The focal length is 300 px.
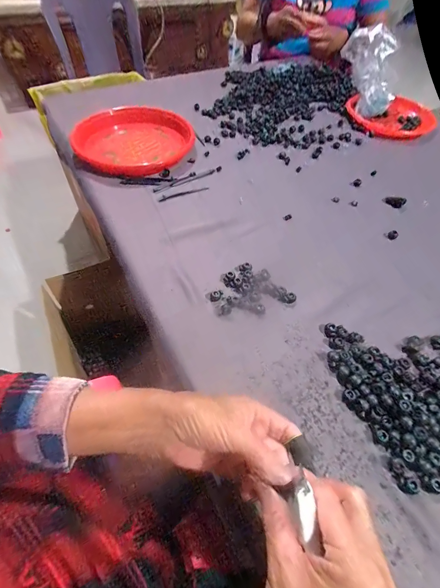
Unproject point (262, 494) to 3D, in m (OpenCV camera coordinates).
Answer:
(0.032, 0.150, 0.223)

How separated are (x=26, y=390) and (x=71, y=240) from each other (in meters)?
1.184

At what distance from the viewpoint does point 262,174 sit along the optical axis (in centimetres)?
62.6

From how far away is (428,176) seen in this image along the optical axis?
2.131 ft

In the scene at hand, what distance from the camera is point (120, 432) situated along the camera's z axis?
10.38 inches

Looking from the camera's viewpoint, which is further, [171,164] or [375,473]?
[171,164]

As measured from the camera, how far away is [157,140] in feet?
2.324

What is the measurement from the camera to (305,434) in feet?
1.095

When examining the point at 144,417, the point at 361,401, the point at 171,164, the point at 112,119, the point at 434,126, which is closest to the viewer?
the point at 144,417

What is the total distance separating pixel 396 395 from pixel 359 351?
0.066m

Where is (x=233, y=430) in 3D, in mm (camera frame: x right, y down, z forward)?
(11, 111, 243)

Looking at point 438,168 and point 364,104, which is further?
point 364,104

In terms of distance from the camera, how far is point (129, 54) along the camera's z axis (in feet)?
6.245

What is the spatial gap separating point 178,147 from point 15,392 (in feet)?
1.913

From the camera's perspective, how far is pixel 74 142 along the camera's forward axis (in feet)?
2.252

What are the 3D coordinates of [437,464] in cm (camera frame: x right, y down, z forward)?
(22.9, 17.9, 31.4)

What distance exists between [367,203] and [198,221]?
0.344 m

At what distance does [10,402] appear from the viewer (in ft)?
0.893

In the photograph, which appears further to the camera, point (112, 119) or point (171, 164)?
point (112, 119)

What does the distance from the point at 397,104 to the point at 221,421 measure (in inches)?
37.82

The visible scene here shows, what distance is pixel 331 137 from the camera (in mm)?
755

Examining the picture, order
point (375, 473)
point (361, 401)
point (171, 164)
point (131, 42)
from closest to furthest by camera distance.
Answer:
1. point (375, 473)
2. point (361, 401)
3. point (171, 164)
4. point (131, 42)

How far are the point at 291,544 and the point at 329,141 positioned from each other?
31.62 inches
